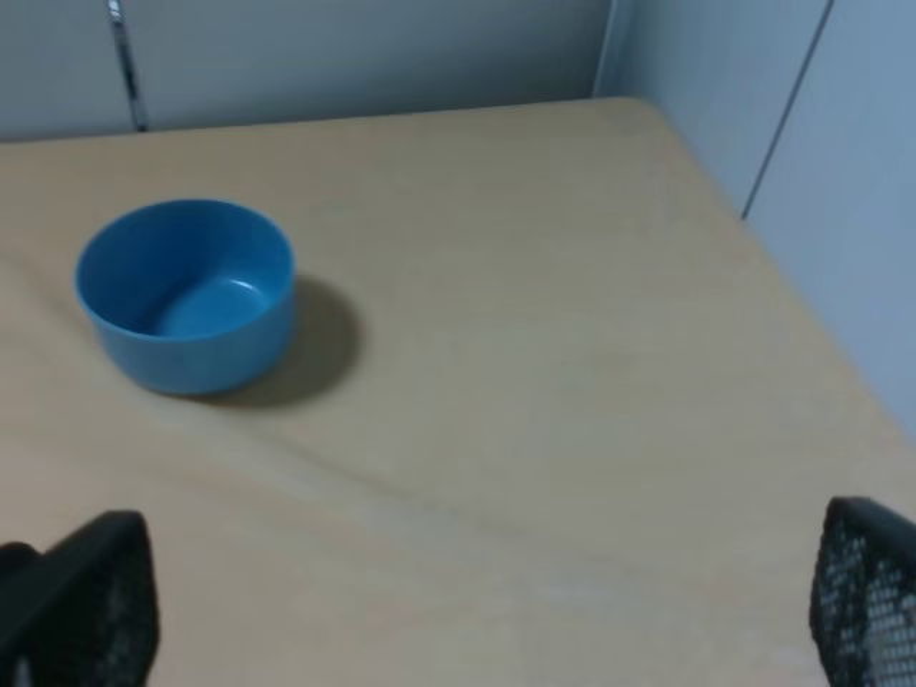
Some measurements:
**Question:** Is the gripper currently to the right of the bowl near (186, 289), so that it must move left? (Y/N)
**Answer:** Y

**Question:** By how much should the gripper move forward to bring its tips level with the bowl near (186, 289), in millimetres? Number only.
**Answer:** 408

